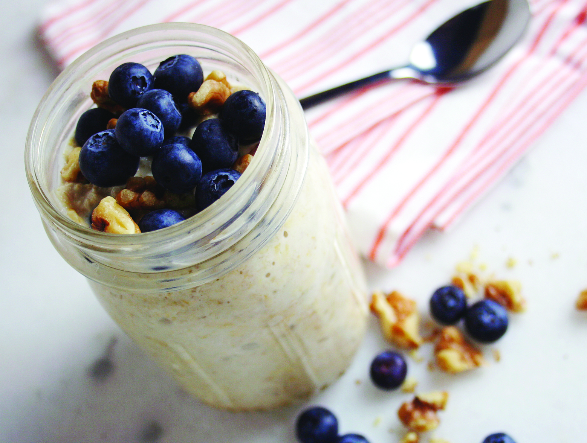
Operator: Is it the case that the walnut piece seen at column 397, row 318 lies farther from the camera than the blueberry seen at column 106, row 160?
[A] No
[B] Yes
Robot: B
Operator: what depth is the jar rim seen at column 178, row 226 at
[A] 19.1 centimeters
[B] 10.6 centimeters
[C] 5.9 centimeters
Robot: A
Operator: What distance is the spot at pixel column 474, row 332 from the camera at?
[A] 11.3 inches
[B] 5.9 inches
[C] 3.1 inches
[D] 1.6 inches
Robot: A
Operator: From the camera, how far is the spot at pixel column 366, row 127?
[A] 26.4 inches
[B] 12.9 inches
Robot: B
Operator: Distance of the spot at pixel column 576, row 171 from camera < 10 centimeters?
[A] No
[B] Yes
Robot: A
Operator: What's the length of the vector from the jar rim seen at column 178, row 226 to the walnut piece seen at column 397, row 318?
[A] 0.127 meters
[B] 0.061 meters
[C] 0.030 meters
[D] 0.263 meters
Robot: A
